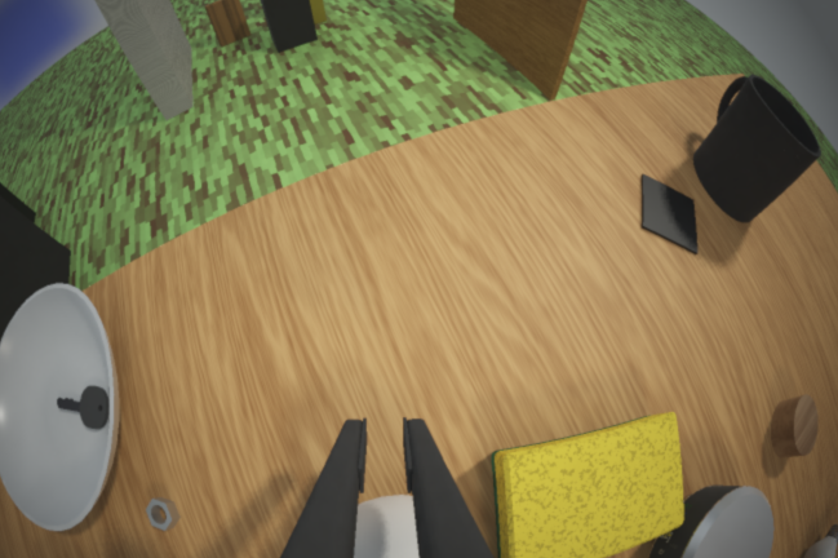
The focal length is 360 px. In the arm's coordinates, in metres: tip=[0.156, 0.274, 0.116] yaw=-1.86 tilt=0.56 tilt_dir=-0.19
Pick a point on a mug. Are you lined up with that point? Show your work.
Mug: at (752, 149)
Where the gripper would land: (391, 428)
Offset right in the image ≈ 0.255 m
Offset up in the image ≈ 0.141 m
Image right, in the arm's axes = (cos(yaw), sin(yaw)) = (cos(-1.86), sin(-1.86)) = (-0.285, -0.958)
Image up, in the arm's axes = (-sin(yaw), cos(yaw)) = (0.958, -0.285)
Move = offset right × image right + offset up × image up = 0.255 × (-0.285, -0.958) + 0.141 × (0.958, -0.285) = (0.062, -0.284) m
Target = tip + move = (0.156, 0.274) + (0.062, -0.284) = (0.218, -0.010) m
Length of the move = √(0.062² + (-0.284)²) = 0.291 m
Lined up (within 0.02 m)? 0.291 ≥ 0.02, so no
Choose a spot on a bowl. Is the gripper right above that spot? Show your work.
Bowl: at (41, 430)
Where the gripper would land: (391, 428)
Offset right in the image ≈ -0.243 m
Offset up in the image ≈ -0.033 m
Image right, in the arm's axes = (cos(yaw), sin(yaw)) = (cos(-1.86), sin(-1.86)) = (-0.285, -0.958)
Image up, in the arm's axes = (-sin(yaw), cos(yaw)) = (0.958, -0.285)
Move = offset right × image right + offset up × image up = -0.243 × (-0.285, -0.958) + (-0.033) × (0.958, -0.285) = (0.038, 0.242) m
Target = tip + move = (0.156, 0.274) + (0.038, 0.242) = (0.194, 0.516) m
Length of the move = √(0.038² + 0.242²) = 0.245 m
Lined up (within 0.02 m)? 0.245 ≥ 0.02, so no
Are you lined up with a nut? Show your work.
Nut: at (158, 517)
Where the gripper would land: (391, 428)
Offset right in the image ≈ -0.126 m
Offset up in the image ≈ -0.060 m
Image right, in the arm's axes = (cos(yaw), sin(yaw)) = (cos(-1.86), sin(-1.86)) = (-0.285, -0.958)
Image up, in the arm's axes = (-sin(yaw), cos(yaw)) = (0.958, -0.285)
Move = offset right × image right + offset up × image up = -0.126 × (-0.285, -0.958) + (-0.060) × (0.958, -0.285) = (-0.022, 0.138) m
Target = tip + move = (0.156, 0.274) + (-0.022, 0.138) = (0.134, 0.412) m
Length of the move = √((-0.022)² + 0.138²) = 0.140 m
Lined up (within 0.02 m)? 0.140 ≥ 0.02, so no
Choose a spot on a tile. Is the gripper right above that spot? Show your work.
Tile: at (669, 215)
Where the gripper would land: (391, 428)
Offset right in the image ≈ 0.193 m
Offset up in the image ≈ 0.117 m
Image right, in the arm's axes = (cos(yaw), sin(yaw)) = (cos(-1.86), sin(-1.86)) = (-0.285, -0.958)
Image up, in the arm's axes = (-sin(yaw), cos(yaw)) = (0.958, -0.285)
Move = offset right × image right + offset up × image up = 0.193 × (-0.285, -0.958) + 0.117 × (0.958, -0.285) = (0.057, -0.218) m
Target = tip + move = (0.156, 0.274) + (0.057, -0.218) = (0.213, 0.056) m
Length of the move = √(0.057² + (-0.218)²) = 0.225 m
Lined up (within 0.02 m)? 0.225 ≥ 0.02, so no
